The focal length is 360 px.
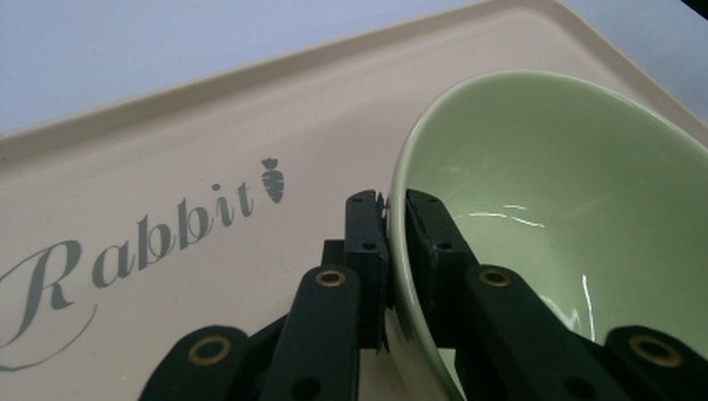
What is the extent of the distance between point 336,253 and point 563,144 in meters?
0.08

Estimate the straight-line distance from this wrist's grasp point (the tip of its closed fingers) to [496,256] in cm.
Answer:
5.6

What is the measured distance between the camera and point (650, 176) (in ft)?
0.34

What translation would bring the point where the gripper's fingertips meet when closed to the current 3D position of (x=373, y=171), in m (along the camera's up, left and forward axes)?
(0.019, 0.002, 0.042)

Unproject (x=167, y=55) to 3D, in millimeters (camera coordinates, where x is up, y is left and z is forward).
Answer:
(63, 81, 158)

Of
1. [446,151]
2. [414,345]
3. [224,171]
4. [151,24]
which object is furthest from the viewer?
[151,24]

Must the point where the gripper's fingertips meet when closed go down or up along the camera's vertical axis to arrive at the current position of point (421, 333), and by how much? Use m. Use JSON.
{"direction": "down", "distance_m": 0.018}

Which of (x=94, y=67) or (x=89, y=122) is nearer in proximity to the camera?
(x=89, y=122)

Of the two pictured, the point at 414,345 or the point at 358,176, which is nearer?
the point at 414,345

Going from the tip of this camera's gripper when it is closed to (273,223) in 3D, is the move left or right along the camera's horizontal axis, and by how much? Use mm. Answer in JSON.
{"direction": "left", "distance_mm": 40}

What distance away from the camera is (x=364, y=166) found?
155 mm

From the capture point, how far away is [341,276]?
2.75 inches

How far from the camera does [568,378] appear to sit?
0.05 m

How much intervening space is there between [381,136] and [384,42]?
0.197 feet

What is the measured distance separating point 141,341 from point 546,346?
10.4cm

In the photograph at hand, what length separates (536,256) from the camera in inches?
5.54

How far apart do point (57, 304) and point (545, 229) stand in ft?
0.54

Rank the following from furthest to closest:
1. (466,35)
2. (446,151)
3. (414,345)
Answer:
(466,35) → (446,151) → (414,345)

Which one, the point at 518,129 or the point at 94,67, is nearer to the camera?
the point at 518,129

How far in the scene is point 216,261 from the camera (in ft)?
0.39

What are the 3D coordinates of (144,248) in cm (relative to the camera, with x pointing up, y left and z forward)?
(-1.6, 6.7, 11.5)

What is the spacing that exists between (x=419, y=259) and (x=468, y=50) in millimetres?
182

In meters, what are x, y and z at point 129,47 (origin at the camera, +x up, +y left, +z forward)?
(0.066, 0.096, 0.154)

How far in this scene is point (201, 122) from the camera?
14.3 cm

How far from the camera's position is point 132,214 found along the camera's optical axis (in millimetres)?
120

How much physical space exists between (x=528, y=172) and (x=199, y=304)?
0.394ft

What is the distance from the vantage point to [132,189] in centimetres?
12.4
